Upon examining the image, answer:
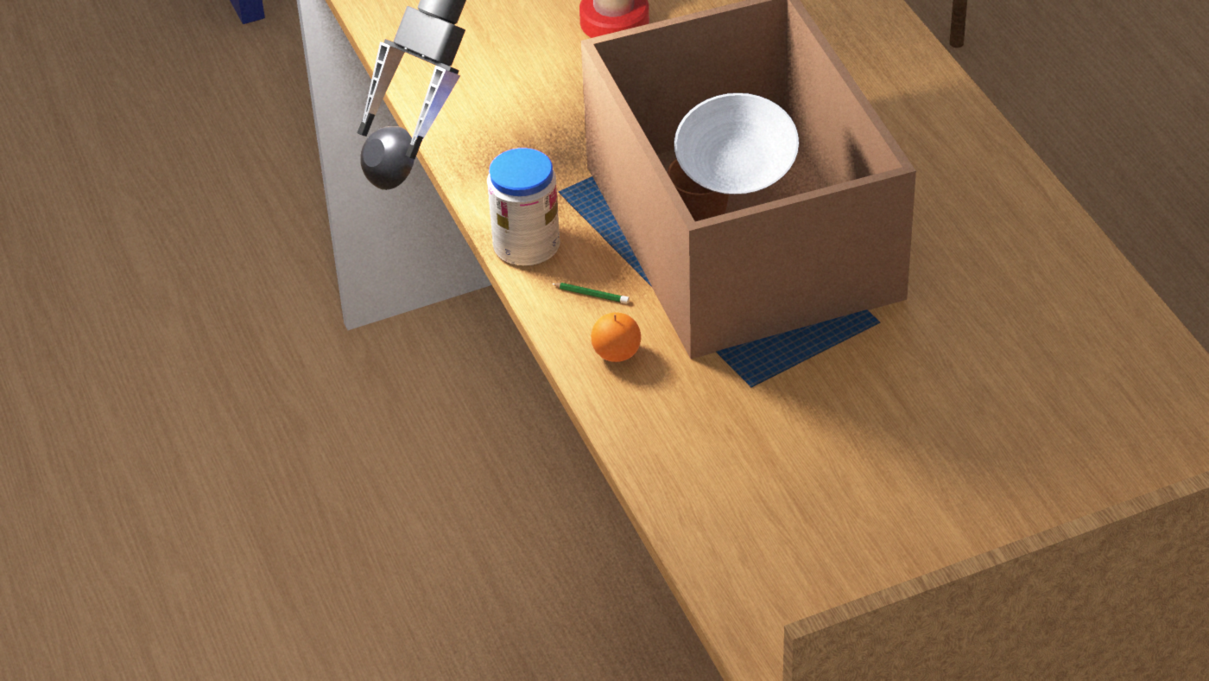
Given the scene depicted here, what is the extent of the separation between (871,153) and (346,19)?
0.918 meters

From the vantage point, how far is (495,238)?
3348 mm

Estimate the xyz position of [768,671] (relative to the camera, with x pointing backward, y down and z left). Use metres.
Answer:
(-2.867, 0.374, -0.185)

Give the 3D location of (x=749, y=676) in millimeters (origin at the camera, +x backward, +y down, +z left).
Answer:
(-2864, 379, -163)

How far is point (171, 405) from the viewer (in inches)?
171.37

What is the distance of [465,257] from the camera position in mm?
4470

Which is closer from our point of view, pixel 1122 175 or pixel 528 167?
pixel 528 167

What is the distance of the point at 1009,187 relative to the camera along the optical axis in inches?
135.34

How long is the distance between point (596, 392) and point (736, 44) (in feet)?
1.813

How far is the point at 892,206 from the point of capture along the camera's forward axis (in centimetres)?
316.3

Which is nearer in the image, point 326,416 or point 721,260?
point 721,260

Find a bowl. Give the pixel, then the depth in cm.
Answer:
(736, 143), 328.4 cm

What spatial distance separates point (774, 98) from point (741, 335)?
17.26 inches

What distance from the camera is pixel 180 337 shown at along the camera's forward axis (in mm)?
4471

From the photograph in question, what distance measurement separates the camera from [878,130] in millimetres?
3192

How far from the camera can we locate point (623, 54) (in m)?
3.365

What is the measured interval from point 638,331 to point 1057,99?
74.79 inches

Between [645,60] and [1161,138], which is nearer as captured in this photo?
[645,60]
